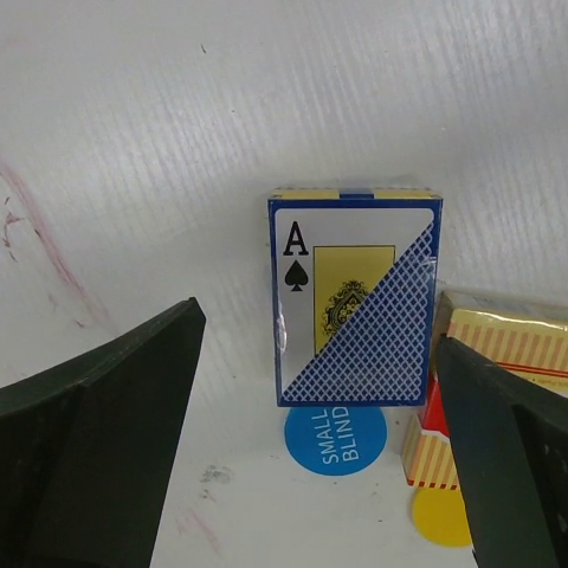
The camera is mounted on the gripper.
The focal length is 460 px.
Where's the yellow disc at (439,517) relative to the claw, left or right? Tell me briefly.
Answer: To grasp the yellow disc at (439,517), the jaws have to slide right.
